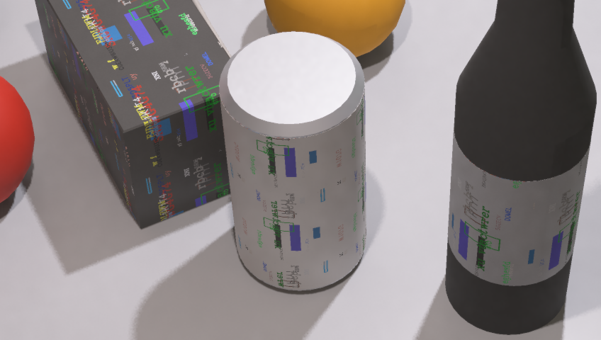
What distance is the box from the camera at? Approx. 29.6 in.
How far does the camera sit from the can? Approx. 26.9 in.
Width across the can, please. Approx. 2.5 in.
